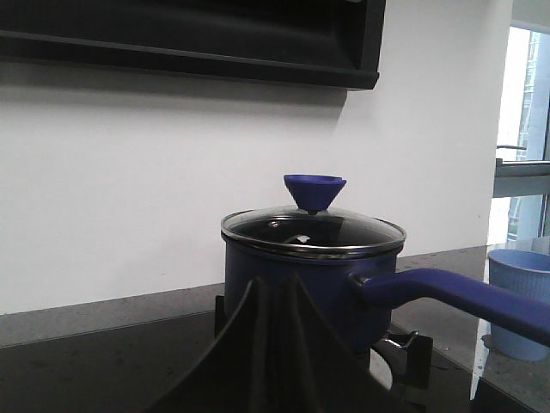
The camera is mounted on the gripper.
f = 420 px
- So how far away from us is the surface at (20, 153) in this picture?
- ~50.4 cm
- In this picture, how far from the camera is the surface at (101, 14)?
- ~47.1 cm
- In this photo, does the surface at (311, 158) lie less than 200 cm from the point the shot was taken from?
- Yes
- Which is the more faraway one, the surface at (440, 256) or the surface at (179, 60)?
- The surface at (440, 256)
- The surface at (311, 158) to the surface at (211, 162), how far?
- ~16.7 cm
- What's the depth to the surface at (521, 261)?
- ~50.6 cm
